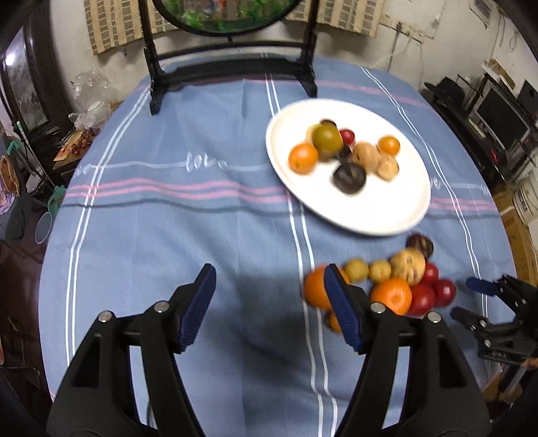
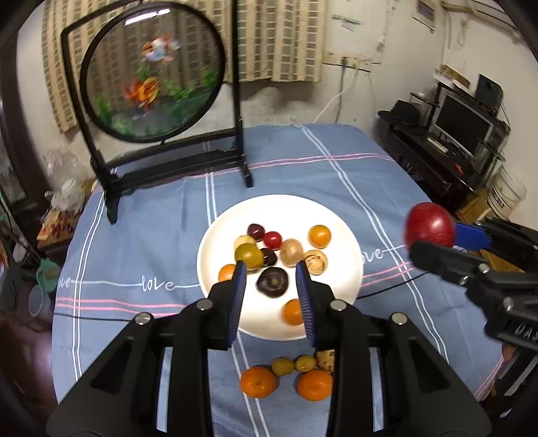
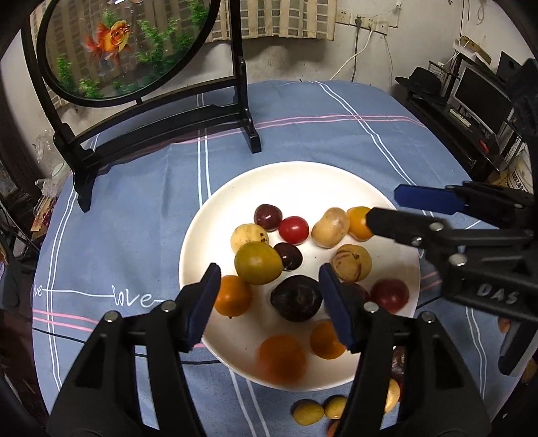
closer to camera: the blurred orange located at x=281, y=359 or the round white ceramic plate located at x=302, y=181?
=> The blurred orange
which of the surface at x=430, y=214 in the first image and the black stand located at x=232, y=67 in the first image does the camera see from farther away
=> The black stand located at x=232, y=67 in the first image
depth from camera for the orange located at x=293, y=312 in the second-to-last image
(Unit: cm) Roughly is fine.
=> 24 centimetres
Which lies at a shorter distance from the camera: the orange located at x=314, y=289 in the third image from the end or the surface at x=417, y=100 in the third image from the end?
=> The orange located at x=314, y=289 in the third image from the end
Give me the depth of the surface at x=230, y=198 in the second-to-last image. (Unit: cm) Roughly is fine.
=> 43 centimetres
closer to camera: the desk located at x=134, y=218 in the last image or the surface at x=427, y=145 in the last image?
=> The desk located at x=134, y=218 in the last image
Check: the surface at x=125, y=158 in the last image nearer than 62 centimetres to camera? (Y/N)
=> Y
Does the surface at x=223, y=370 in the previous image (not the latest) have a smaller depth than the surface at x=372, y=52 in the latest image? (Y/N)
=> Y
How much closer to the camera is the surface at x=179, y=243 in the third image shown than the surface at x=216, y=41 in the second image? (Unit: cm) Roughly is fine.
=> 4 centimetres
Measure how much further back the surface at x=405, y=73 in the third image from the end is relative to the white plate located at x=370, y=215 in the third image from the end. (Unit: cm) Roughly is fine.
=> 60 centimetres
